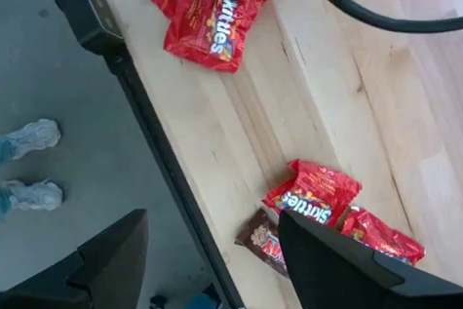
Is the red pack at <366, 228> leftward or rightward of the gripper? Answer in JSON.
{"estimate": "right"}
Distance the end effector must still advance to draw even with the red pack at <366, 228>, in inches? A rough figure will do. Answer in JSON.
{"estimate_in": 6}
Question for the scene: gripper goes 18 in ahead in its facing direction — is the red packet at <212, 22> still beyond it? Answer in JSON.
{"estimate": false}
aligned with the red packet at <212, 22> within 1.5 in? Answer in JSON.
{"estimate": false}
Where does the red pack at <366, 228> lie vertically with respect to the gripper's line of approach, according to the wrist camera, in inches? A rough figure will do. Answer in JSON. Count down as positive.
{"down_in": 4}
